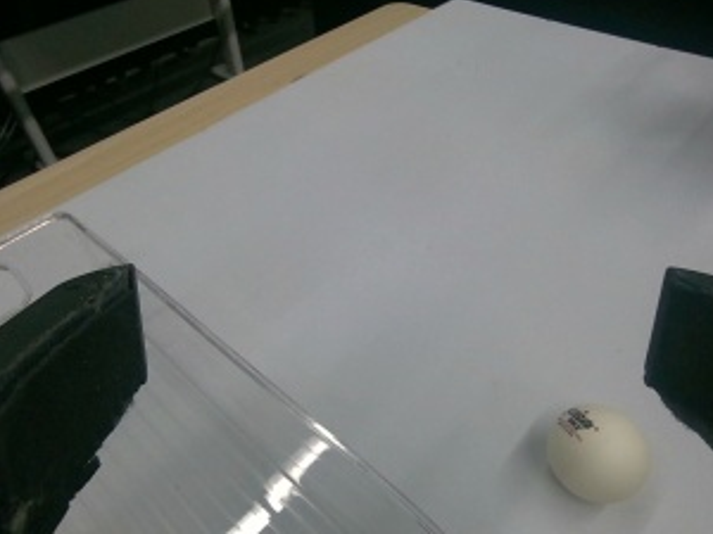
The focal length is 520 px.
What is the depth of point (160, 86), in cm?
193.6
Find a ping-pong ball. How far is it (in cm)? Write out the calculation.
Pixel: (595, 452)
Edges: (598, 407), (598, 501)
Apparent span = 501 - 407 = 94 px
True span ≈ 3.7 cm
Distance from the camera = focal length · true span / apparent span = 520 · 3.7 / 94 = 20.5 cm
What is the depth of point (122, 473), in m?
0.24
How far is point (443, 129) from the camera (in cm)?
44.1
